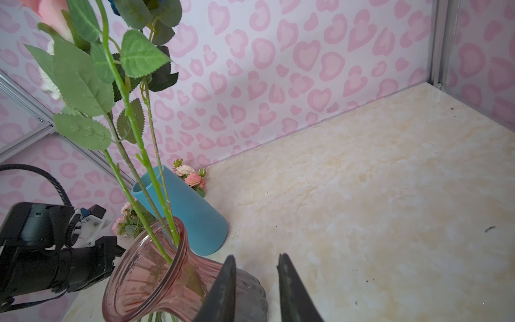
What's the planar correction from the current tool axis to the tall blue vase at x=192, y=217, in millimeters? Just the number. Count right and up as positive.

[-125, -171]

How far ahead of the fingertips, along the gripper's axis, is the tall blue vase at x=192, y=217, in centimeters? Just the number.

22

